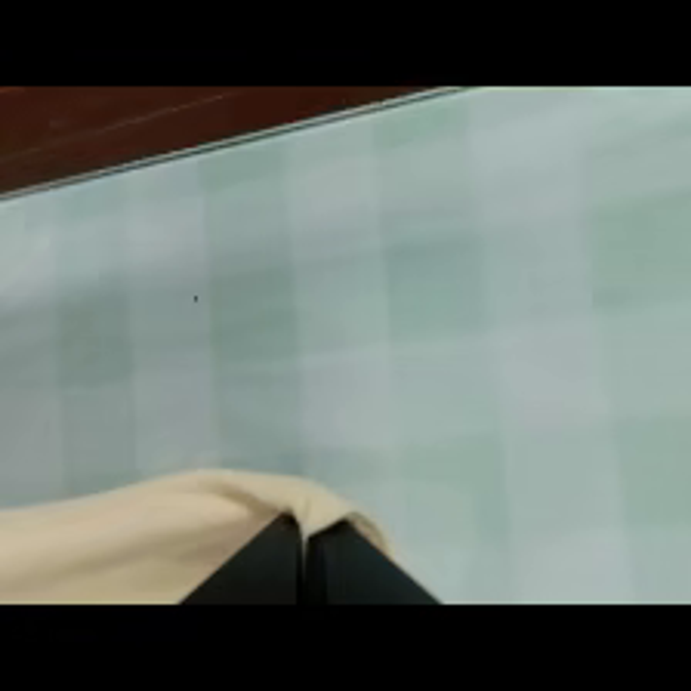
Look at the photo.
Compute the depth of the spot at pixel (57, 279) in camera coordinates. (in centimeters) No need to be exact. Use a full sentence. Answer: The spot at pixel (57, 279) is at a depth of 35 centimeters.
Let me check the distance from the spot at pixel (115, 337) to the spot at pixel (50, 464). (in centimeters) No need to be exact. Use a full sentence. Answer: The real-world distance between the spot at pixel (115, 337) and the spot at pixel (50, 464) is approximately 7 centimeters.
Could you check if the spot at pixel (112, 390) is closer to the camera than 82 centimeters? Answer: Yes
